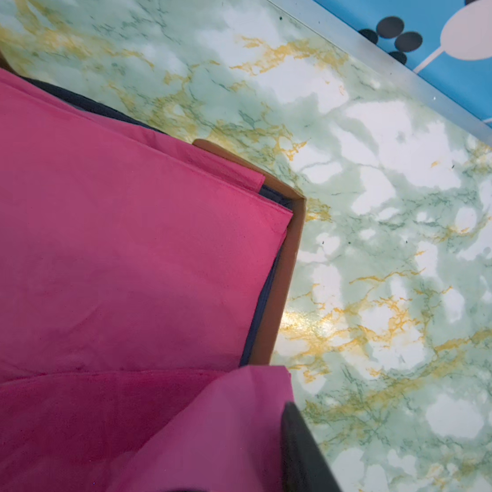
**Question:** From which side should air be blown at the pink tissue paper at column 7, row 253 to move it away from the photo's middle, left or right?
**Answer:** Right.

**Question:** If the robot was trying to centre the pink tissue paper at column 7, row 253, did its aim overshoot to the left?
**Answer:** No.

